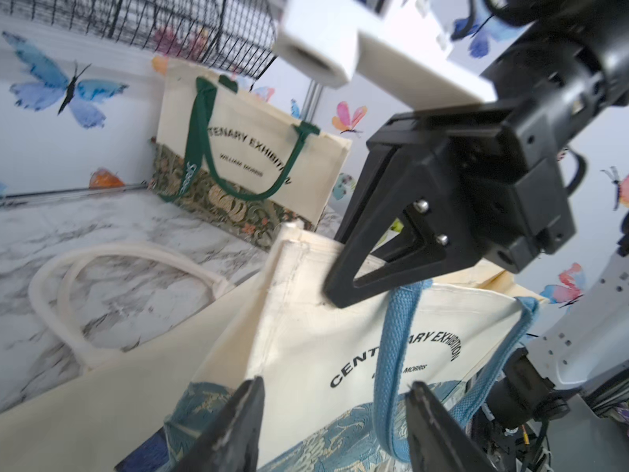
Pixel (213, 447) and pixel (398, 179) differ in depth, and the closer of them is pixel (213, 447).
Relative to the camera, pixel (587, 77) sits at a depth of 9.2 cm.
Along the camera's viewing axis, pixel (179, 195) is 53.8 cm out.
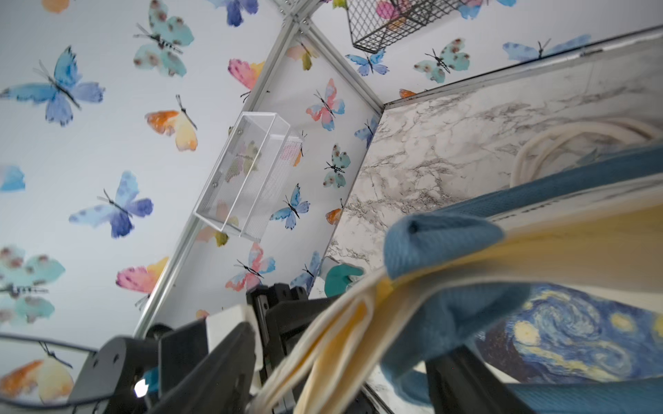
Pixel (220, 150) and pixel (329, 53) differ in depth, and the closer of them is pixel (220, 150).
Relative to the camera, pixel (150, 230) sits at a depth of 55.3 cm.
Along the camera's viewing axis, pixel (447, 379) is 7.6 cm out.
